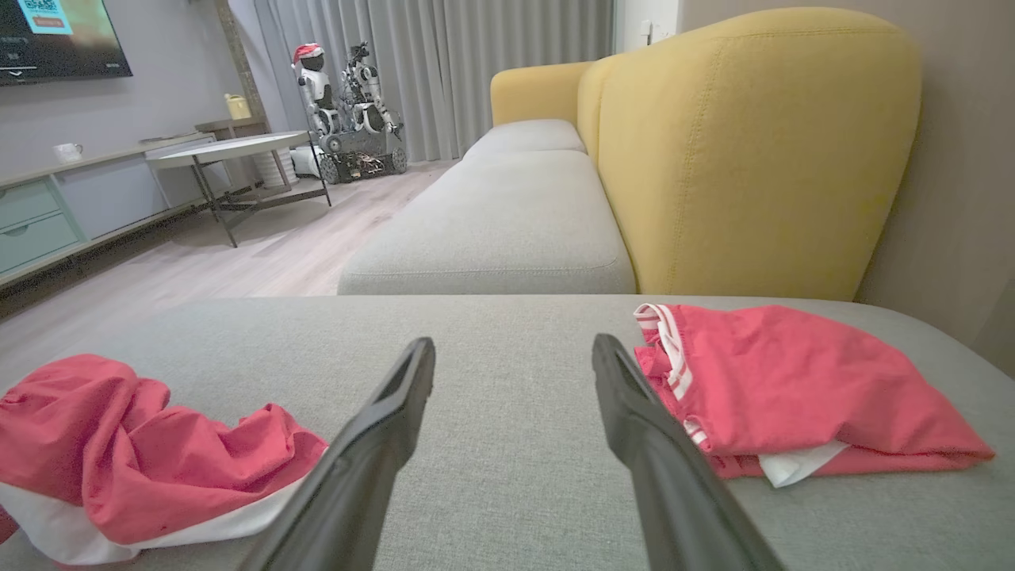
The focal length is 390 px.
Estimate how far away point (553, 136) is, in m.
1.96
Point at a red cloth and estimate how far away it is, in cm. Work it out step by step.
Position in the image: (128, 457)
Edges: (130, 543), (167, 408)
Apparent size = √((167 - 130)² + (543 - 408)²) = 140 px
Physical size ≈ 9.0 cm
Depth = focal length × physical size / apparent size = 390 × 9.0 / 140 = 25.1 cm
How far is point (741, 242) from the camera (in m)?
0.56
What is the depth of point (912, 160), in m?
0.49
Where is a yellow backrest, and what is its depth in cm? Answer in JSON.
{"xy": [759, 112], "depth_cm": 47.5}
